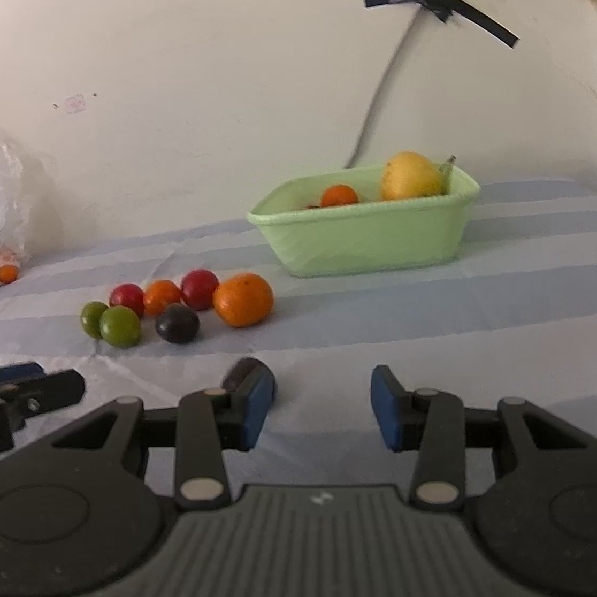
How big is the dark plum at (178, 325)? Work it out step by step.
True span ≈ 2.6 cm
Edges: (164, 311), (193, 341)
Span in the image = √((193 − 164)² + (341 − 311)²) = 42 px
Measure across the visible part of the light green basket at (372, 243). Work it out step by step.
True span ≈ 14.9 cm
Edges: (259, 230), (470, 209)
Span in the image = √((470 − 259)² + (230 − 209)²) = 212 px
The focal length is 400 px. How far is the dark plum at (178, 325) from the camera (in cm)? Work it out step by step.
Depth = focal length × true span ÷ span in the image = 400 × 2.6 ÷ 42 = 24.8 cm
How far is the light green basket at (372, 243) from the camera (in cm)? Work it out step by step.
Depth = focal length × true span ÷ span in the image = 400 × 14.9 ÷ 212 = 28.1 cm
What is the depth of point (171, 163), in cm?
48.9
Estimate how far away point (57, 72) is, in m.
0.421
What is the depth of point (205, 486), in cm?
5.7
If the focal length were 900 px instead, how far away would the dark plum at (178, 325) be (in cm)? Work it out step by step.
Depth = focal length × true span ÷ span in the image = 900 × 2.6 ÷ 42 = 55.7 cm
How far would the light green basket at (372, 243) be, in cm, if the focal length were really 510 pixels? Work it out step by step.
Depth = focal length × true span ÷ span in the image = 510 × 14.9 ÷ 212 = 35.8 cm
